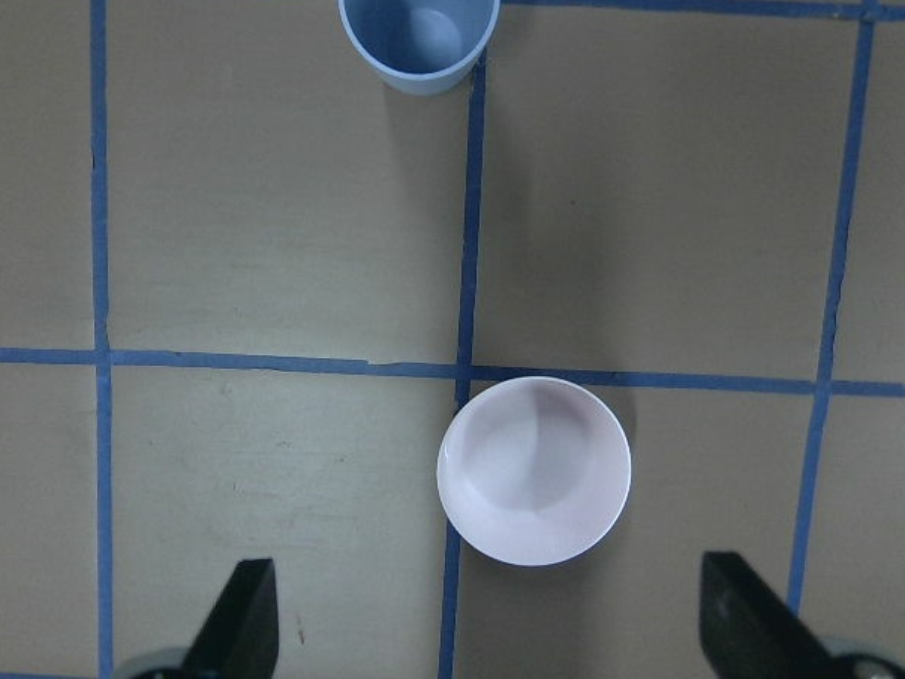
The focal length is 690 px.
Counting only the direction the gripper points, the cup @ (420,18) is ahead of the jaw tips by 30.1 cm.
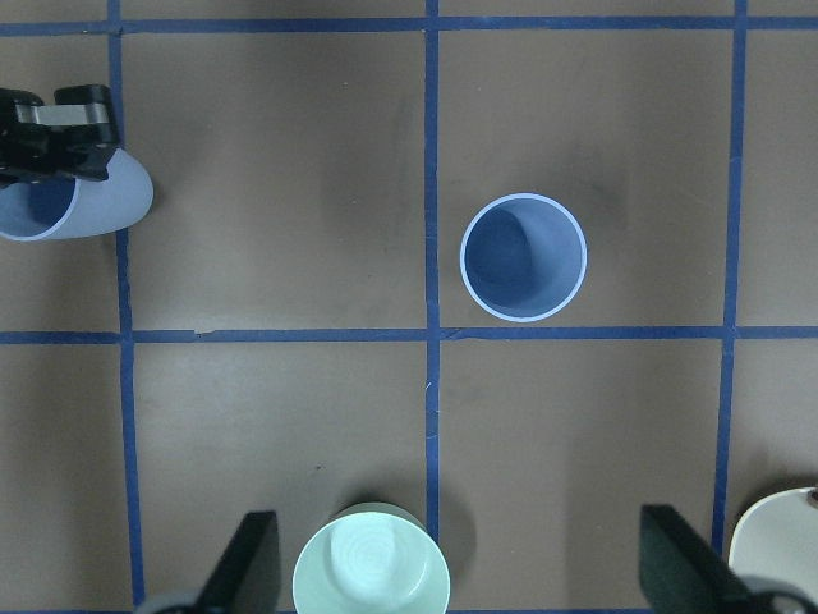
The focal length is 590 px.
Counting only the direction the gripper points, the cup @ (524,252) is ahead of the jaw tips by 31.5 cm.
